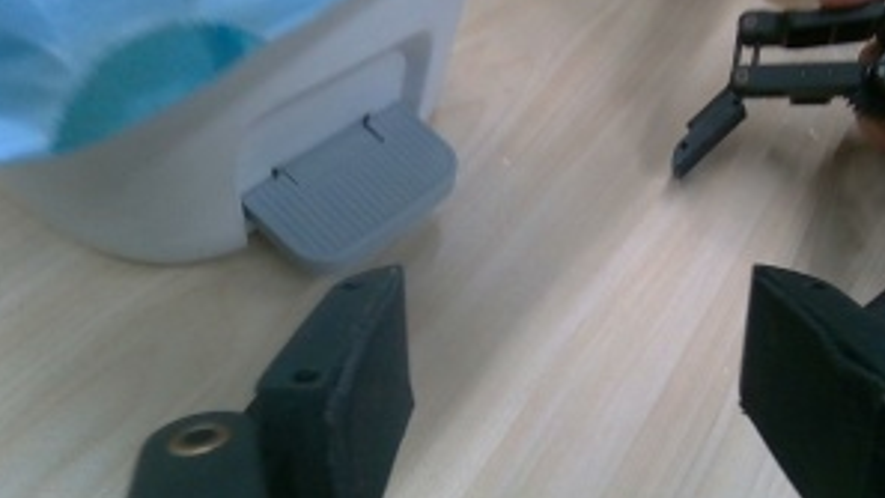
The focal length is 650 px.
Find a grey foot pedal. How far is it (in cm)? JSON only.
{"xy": [341, 201], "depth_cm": 21.2}
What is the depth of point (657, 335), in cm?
25.4
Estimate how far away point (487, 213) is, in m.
0.261
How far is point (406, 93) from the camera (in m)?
0.235
